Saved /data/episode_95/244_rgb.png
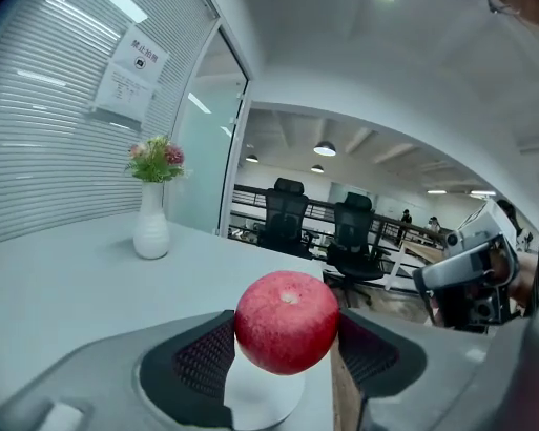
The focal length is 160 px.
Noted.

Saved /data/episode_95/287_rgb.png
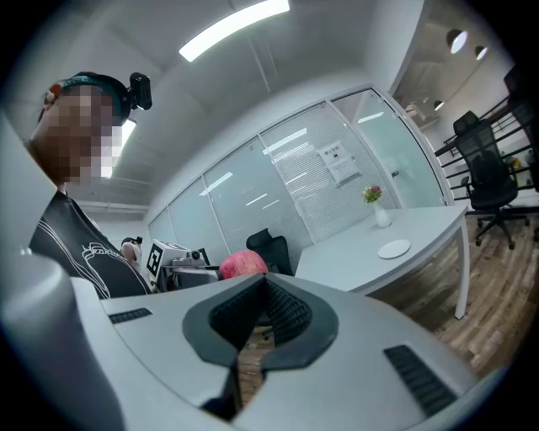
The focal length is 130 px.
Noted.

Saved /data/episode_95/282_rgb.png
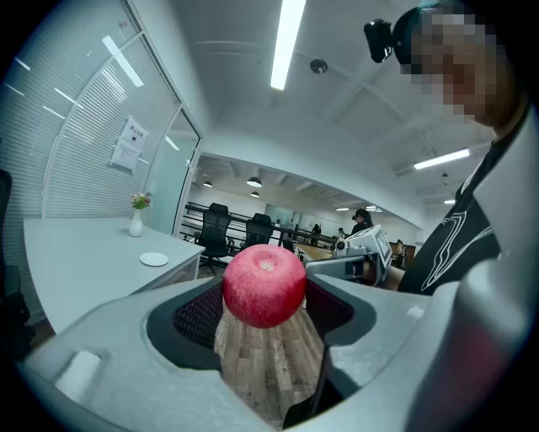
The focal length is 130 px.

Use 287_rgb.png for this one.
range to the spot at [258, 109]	1.7 m
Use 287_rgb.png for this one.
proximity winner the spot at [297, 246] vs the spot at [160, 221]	the spot at [297, 246]
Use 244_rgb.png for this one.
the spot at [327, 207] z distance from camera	2.0 m
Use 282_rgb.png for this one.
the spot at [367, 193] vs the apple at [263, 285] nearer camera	the apple at [263, 285]
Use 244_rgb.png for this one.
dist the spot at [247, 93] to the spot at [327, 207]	1.8 m
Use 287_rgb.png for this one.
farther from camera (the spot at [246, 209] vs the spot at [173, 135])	the spot at [173, 135]
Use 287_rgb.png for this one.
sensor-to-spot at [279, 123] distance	1.6 m
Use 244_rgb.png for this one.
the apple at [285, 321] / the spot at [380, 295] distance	2.2 m
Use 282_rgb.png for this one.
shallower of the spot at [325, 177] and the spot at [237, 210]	the spot at [325, 177]
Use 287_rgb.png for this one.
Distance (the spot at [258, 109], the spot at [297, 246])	2.2 m
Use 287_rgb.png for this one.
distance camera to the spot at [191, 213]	2.0 m
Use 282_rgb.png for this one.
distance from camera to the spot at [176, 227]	2.2 m
